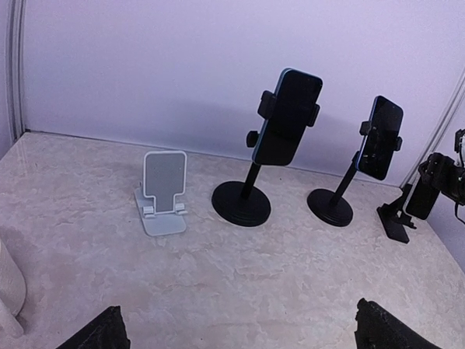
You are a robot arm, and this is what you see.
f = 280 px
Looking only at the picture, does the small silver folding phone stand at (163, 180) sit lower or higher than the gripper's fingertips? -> Higher
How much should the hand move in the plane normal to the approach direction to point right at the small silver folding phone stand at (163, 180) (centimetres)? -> Left: 10.8 cm, then down: 7.6 cm
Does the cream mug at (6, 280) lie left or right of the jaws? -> Left
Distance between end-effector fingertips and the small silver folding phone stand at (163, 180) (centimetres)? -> Approximately 32.1 cm
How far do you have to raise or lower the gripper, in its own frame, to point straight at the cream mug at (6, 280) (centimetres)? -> Down: 9.2 cm
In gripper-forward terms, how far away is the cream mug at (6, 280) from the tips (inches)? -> Approximately 3.2 in
